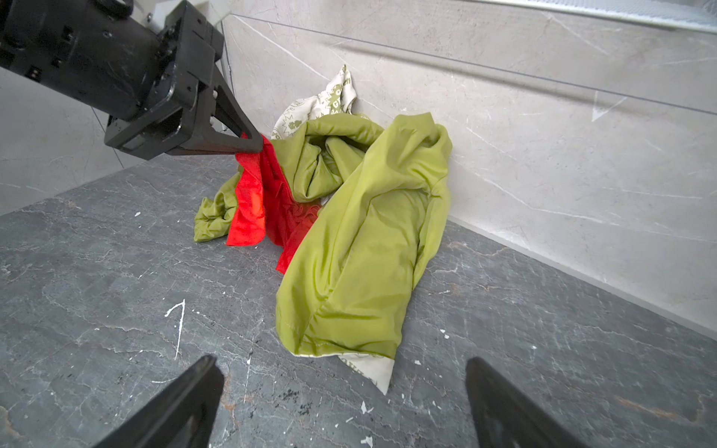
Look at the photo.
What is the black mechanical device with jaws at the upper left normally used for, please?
It is normally used for gripping and picking up objects.
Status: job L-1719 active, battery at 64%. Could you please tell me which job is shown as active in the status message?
The active job is L-1719.
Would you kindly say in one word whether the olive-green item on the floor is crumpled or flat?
Crumpled
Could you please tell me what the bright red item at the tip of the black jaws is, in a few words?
A piece of cloth
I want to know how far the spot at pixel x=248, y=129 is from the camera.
approximately 23.5 cm
